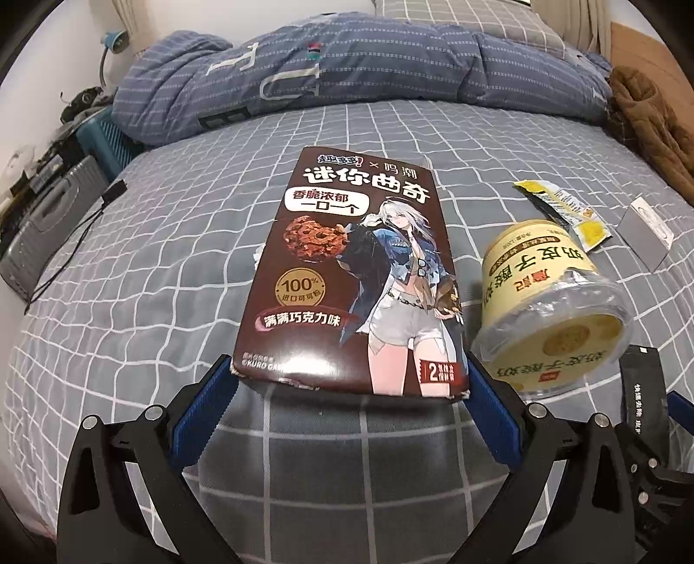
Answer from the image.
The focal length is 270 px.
[request] How far away does the yellow tub at (551, 303) sit from the point where this was shot? Use meters. Digits only.
[reply] 0.073
[request] Compute the norm of the vector from the rumpled blue quilt at (347, 73) to the brown cookie box at (347, 277). Use meters. Digits only.
[reply] 0.588
[request] Which is more close to camera, the brown cookie box at (347, 277) or the spot at (291, 121)?
[reply] brown cookie box at (347, 277)
[request] I want to know how far the rumpled blue quilt at (347, 73) is from the camera. Use meters. Digits only.
[reply] 0.460
[request] Is it the case that the spot at (214, 115) lies farther from the camera than the spot at (552, 234)? (yes/no)
[reply] Yes.
[request] Of the spot at (223, 330) and the spot at (545, 294), which one is farther from the camera?
[reply] spot at (223, 330)
[request] Tell me how far into the scene the spot at (363, 93) sits, measured from the camera. Use meters. Digits only.
[reply] 0.501
[request] From the camera, how far is the spot at (361, 394)? Use meters. Digits only.
[reply] 0.085
